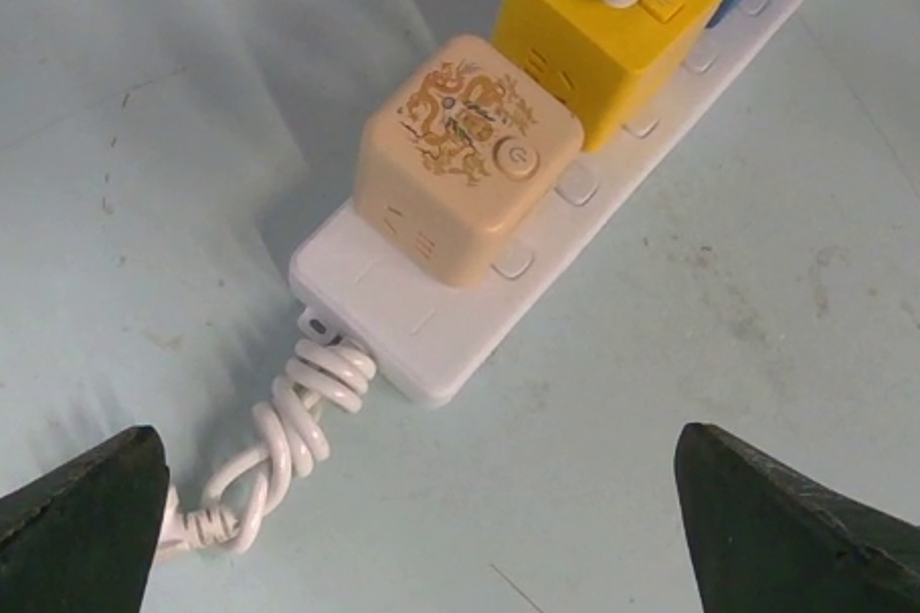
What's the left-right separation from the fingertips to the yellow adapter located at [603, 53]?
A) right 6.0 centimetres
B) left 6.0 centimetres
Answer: A
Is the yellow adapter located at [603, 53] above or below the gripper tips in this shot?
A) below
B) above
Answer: B
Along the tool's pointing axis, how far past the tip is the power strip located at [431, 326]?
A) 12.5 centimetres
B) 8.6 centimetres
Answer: A
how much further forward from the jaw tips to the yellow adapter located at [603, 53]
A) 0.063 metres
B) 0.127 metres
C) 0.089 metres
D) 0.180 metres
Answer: D
